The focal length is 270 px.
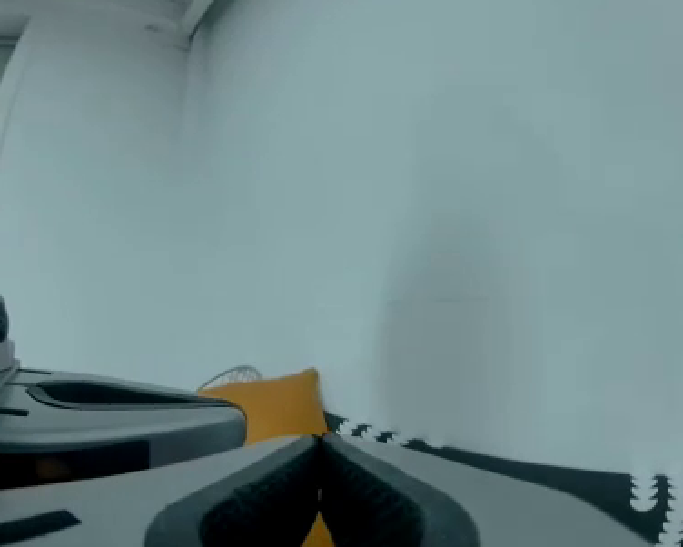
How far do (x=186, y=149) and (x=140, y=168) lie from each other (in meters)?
0.306

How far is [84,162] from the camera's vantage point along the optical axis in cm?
107.6

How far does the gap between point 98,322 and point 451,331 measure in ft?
4.977

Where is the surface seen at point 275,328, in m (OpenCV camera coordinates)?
(-0.226, 0.186, 0.905)

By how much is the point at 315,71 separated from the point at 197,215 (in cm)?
94.2

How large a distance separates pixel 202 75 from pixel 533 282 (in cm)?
211.5

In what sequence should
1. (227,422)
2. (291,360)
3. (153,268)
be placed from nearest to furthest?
(227,422) → (291,360) → (153,268)

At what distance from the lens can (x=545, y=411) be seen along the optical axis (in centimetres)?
40.2

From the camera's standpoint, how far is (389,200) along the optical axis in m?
0.659

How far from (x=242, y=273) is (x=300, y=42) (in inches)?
37.57

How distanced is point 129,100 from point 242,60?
0.768 meters

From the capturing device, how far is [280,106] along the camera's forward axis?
95.7 cm

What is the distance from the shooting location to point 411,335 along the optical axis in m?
0.599

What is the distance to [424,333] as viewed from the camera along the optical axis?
58.0 centimetres

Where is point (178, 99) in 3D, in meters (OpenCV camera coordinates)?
(-1.037, -1.174, 1.474)

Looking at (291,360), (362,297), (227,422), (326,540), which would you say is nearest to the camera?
(227,422)

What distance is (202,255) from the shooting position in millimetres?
1292

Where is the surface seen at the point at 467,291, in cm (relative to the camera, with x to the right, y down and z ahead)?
(25.3, 3.4, 52.9)

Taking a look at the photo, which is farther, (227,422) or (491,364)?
(491,364)

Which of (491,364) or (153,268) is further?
(153,268)

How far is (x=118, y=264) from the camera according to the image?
1161mm

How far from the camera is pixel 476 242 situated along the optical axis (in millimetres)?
527

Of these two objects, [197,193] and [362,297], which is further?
[197,193]
